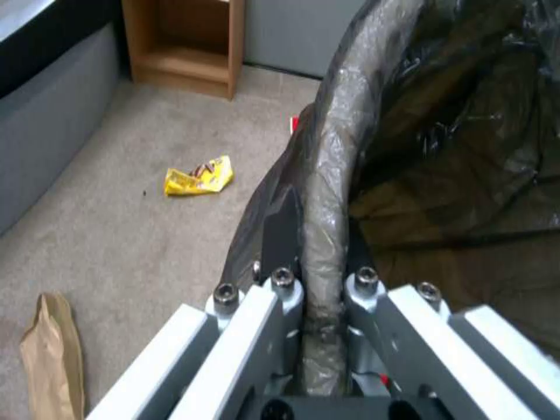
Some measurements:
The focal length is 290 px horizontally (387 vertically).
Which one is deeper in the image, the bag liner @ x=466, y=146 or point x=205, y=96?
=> Point x=205, y=96 is further away.
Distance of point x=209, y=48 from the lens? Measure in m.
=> Looks like 1.201 meters.
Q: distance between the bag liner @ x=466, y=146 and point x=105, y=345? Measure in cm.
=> I get 58.1 centimeters.
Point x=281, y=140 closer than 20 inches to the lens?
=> No.
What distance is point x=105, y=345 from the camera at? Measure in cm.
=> The camera is 50.4 centimeters from point x=105, y=345.
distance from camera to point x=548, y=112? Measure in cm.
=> 16.5 centimeters, roughly.
